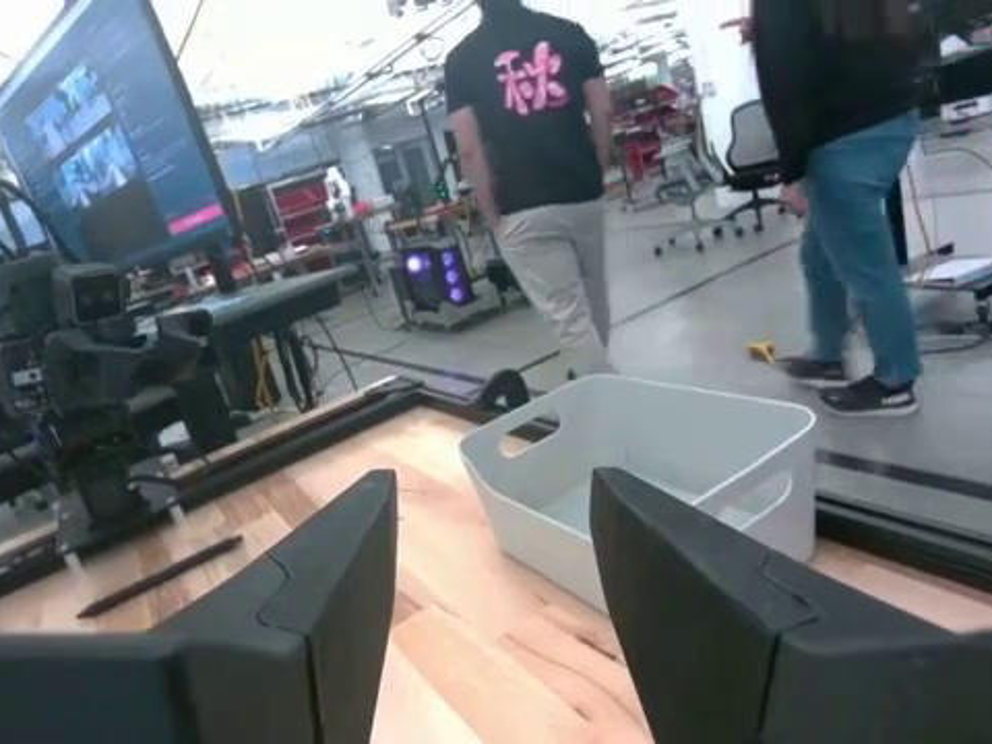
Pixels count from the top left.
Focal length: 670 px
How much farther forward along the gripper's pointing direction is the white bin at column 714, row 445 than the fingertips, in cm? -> 29.0
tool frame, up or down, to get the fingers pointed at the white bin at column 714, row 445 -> down
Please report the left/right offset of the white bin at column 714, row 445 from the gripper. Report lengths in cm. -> 17.0 to the right
